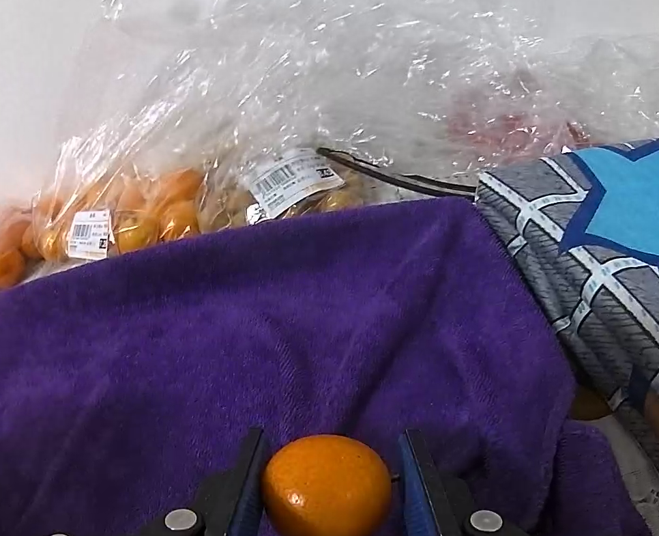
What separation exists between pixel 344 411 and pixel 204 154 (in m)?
0.224

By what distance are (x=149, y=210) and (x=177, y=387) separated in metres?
0.141

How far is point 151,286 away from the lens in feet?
0.729

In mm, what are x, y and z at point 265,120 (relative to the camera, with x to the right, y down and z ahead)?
(-45, -105, 282)

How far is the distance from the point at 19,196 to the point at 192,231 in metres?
0.265

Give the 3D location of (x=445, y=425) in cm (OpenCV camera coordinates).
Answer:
(4.3, 5.7, 14.2)

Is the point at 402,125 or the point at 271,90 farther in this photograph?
the point at 271,90

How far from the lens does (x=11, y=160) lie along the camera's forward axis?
13.36 inches

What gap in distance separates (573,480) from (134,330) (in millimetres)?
222

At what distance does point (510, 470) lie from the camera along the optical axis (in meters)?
0.115

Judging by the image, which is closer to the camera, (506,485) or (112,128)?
(506,485)

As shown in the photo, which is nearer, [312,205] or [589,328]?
[589,328]

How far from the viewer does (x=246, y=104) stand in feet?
0.945

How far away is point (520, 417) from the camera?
0.403ft

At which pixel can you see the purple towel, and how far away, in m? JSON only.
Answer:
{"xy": [215, 361], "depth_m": 0.188}

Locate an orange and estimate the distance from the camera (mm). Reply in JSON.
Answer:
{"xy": [326, 491], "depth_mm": 87}

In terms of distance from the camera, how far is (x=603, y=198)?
170mm

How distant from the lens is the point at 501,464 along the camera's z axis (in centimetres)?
12.0

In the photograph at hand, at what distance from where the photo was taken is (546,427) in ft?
0.359
